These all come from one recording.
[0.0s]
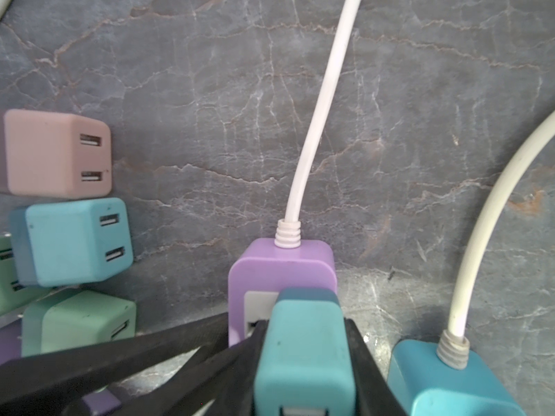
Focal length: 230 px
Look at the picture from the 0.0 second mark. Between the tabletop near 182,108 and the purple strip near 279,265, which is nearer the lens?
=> The purple strip
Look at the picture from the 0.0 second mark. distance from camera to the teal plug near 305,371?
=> 59 millimetres
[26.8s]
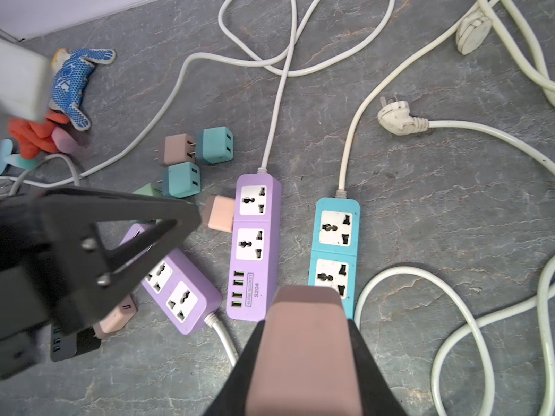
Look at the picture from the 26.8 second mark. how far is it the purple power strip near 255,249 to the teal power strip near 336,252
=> 93 millimetres
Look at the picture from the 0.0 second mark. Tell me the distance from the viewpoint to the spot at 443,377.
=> 103 millimetres
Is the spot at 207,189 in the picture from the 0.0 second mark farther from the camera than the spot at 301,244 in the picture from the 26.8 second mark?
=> No
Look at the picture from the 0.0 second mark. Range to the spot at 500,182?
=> 103 millimetres
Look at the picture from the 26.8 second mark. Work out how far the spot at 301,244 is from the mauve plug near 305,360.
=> 228 millimetres
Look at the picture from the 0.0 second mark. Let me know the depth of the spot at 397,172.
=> 118 millimetres
